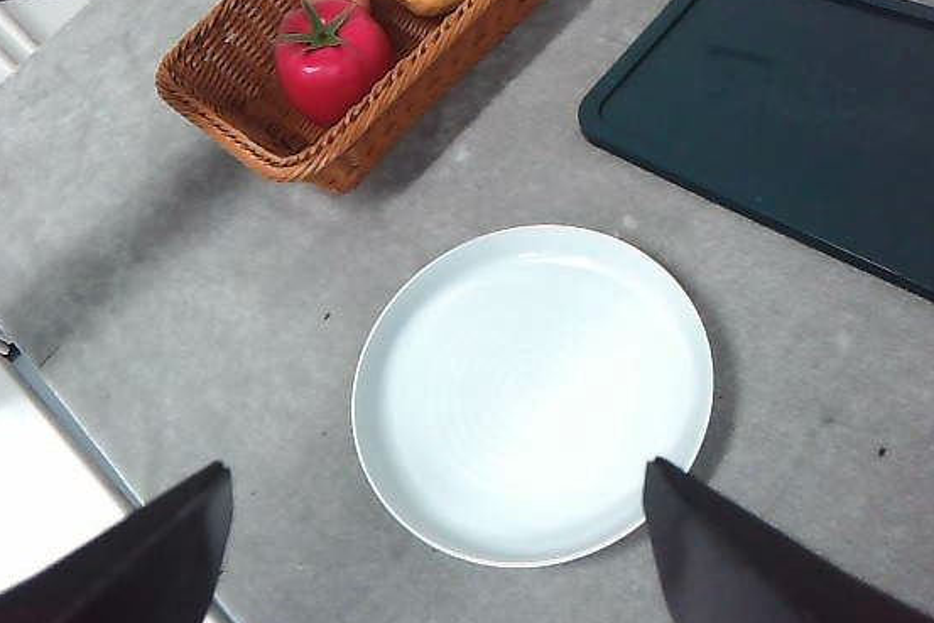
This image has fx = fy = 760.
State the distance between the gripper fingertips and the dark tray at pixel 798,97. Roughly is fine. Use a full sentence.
The gap between the jaw tips and the dark tray at pixel 798,97 is about 0.39 m.
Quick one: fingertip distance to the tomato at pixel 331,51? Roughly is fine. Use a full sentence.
From the fingertips, the distance to the tomato at pixel 331,51 comes to 0.40 m.
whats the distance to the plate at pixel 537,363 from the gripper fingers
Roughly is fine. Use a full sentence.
Measured from the fingertips, the plate at pixel 537,363 is 0.28 m away.
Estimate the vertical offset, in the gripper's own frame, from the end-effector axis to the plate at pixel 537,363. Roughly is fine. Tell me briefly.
You'd move 0.10 m down.
